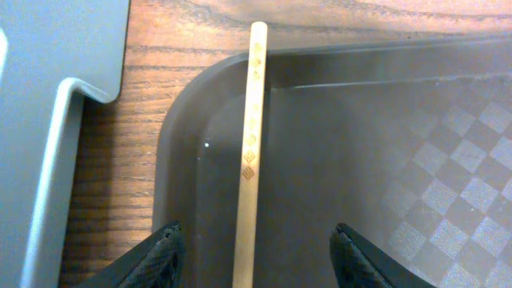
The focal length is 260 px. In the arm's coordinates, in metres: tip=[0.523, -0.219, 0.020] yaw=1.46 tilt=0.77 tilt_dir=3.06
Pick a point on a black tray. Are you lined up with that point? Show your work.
Black tray: pixel (381, 110)
Where the gripper would land if lowered straight down: (255, 236)
Error right in the picture ~ 0.062 m
Error up in the picture ~ 0.059 m
Picture right, in the arm's axes = (cos(yaw), sin(yaw)) = (cos(1.46), sin(1.46)) = (0.111, 0.994)
Picture up, in the arm's axes = (-sin(yaw), cos(yaw)) = (-0.994, 0.111)
Move = error right * picture right + error up * picture up = 0.062 * (0.111, 0.994) + 0.059 * (-0.994, 0.111) = (-0.052, 0.068) m
Goal = tip + move = (0.523, -0.219) + (-0.052, 0.068) = (0.471, -0.151) m
Distance to move = sqrt((-0.052)**2 + 0.068**2) = 0.086 m
Lined up (within 0.02 m)? 0.086 >= 0.02, so no
